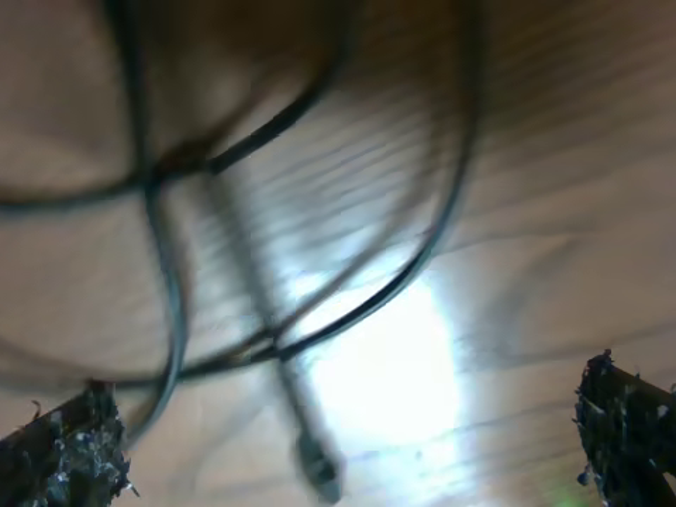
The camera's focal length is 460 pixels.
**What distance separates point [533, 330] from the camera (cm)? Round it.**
Roughly 17 cm.

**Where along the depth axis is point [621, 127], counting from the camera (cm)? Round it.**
Roughly 14 cm.

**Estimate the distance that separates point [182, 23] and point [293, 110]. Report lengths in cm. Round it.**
Roughly 4 cm.

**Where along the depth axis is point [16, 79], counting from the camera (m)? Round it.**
Roughly 0.13 m.

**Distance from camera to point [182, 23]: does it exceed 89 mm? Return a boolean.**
True

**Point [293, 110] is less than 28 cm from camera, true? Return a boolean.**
True

